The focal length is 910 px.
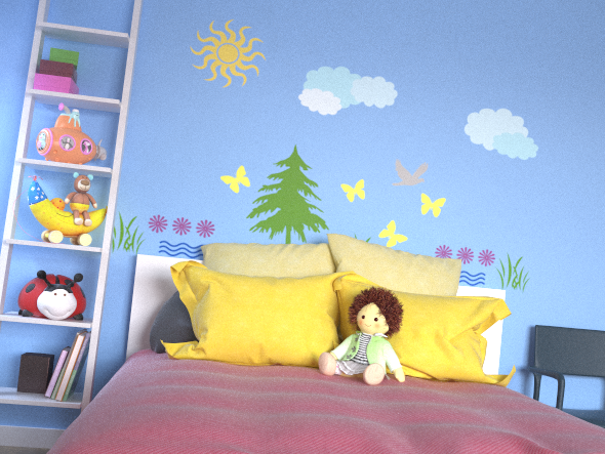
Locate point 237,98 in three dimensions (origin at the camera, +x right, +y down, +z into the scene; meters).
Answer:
(-0.27, -0.54, 3.84)

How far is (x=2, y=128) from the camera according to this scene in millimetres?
3739

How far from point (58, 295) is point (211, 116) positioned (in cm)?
98

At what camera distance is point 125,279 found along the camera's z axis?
3764mm

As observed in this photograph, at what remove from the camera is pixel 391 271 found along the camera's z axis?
3.52m

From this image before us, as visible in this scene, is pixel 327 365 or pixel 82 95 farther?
pixel 82 95

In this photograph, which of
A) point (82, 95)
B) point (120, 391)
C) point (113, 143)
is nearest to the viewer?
point (120, 391)

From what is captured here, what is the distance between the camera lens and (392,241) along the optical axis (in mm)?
3882

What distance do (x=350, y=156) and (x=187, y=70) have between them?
2.52ft

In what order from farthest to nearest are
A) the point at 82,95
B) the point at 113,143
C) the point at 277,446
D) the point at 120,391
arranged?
the point at 113,143 → the point at 82,95 → the point at 120,391 → the point at 277,446

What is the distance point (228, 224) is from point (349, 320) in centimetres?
91

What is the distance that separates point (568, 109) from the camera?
3.99 m

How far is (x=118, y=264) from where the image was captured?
376 cm

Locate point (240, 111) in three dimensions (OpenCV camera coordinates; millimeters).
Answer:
(-258, -486, 3838)

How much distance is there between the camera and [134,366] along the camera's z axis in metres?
3.09

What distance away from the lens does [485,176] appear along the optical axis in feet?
12.9

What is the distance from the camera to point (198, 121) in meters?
3.82

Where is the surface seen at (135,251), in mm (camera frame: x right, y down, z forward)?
(-680, 101, 3772)

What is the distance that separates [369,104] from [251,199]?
65 centimetres

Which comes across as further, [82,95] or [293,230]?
[293,230]

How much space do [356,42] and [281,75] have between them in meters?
0.36

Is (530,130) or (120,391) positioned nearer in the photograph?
(120,391)

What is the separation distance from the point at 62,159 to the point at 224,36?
2.82 feet
